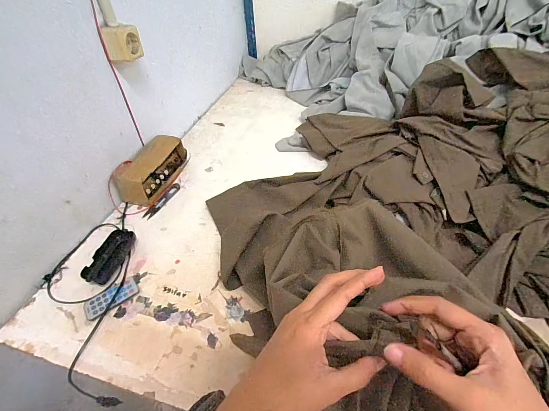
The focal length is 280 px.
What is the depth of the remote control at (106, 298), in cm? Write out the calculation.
Opposite edges: (84, 314), (136, 283)
True size across the line of sight ~ 10.3 cm
Size in pixels = sqrt((136 - 84)**2 + (314 - 283)**2) = 61 px
Depth = focal length * true size / size in pixels = 280 * 10.3 / 61 = 47.3 cm
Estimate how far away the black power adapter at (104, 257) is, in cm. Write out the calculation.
Opposite edges: (131, 231), (88, 282)
True size across the line of sight ~ 12.7 cm
Size in pixels = sqrt((131 - 88)**2 + (282 - 231)**2) = 67 px
Depth = focal length * true size / size in pixels = 280 * 12.7 / 67 = 53.1 cm
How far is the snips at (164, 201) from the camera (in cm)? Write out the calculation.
Opposite edges: (145, 218), (179, 184)
True size across the line of sight ~ 11.4 cm
Size in pixels = sqrt((179 - 145)**2 + (218 - 184)**2) = 48 px
Depth = focal length * true size / size in pixels = 280 * 11.4 / 48 = 66.5 cm
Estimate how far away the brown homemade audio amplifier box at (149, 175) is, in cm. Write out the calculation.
Opposite edges: (119, 198), (183, 146)
True size across the line of sight ~ 20.0 cm
Size in pixels = sqrt((183 - 119)**2 + (198 - 146)**2) = 82 px
Depth = focal length * true size / size in pixels = 280 * 20.0 / 82 = 68.3 cm
